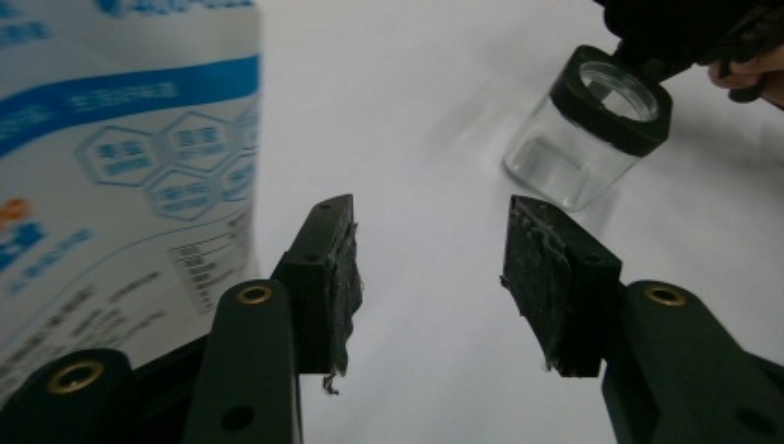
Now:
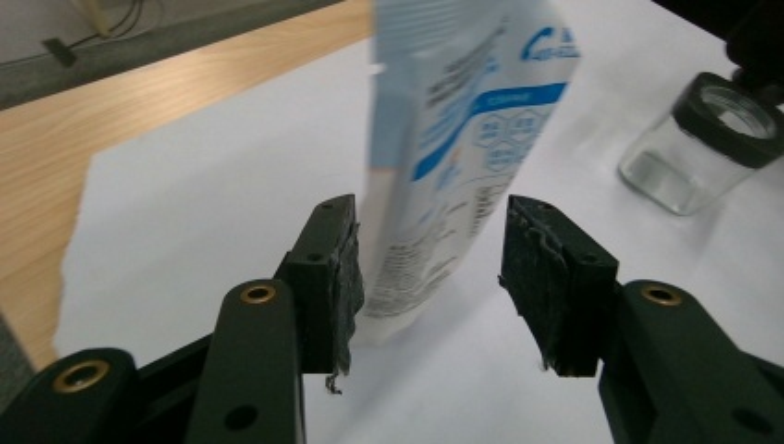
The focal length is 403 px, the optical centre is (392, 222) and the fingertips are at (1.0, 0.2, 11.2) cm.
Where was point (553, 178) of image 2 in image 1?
[436, 176]
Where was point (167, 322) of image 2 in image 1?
out of view
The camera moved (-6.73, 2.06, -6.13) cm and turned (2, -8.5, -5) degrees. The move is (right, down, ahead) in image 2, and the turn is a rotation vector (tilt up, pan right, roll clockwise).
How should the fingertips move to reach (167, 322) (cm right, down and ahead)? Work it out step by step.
Same point in image 1: out of view, so can't triangulate
Depth ≈ 21.3 cm
Right of the camera ≈ -12.0 cm
Down from the camera ≈ 5.4 cm
From the fingertips = (right, down, depth) - fingertips = (-12.0, 5.4, 21.3) - (1.0, 0.2, 11.2) = (-13.0, 5.2, 10.1) cm
Between the fingers? no
